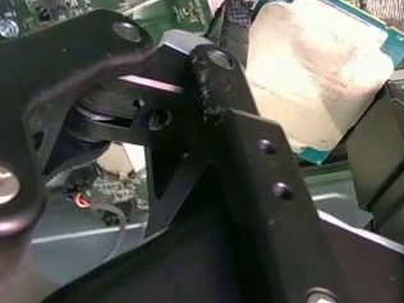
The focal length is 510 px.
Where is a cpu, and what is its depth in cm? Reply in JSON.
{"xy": [317, 72], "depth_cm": 14.4}
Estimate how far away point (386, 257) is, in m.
0.087
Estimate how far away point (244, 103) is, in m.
0.101
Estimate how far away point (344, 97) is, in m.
0.148
